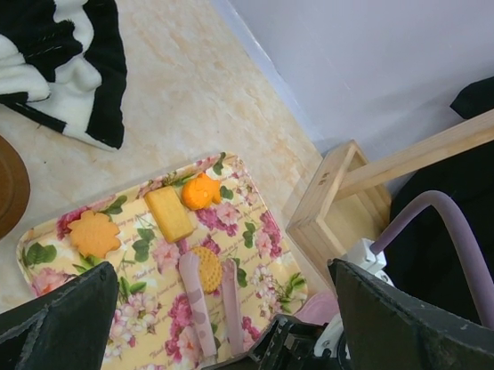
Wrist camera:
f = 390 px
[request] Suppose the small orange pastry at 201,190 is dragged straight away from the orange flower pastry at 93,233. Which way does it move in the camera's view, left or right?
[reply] right
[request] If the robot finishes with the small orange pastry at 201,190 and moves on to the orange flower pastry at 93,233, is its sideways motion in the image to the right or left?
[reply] left
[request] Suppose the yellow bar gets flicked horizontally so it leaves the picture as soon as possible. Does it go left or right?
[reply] left
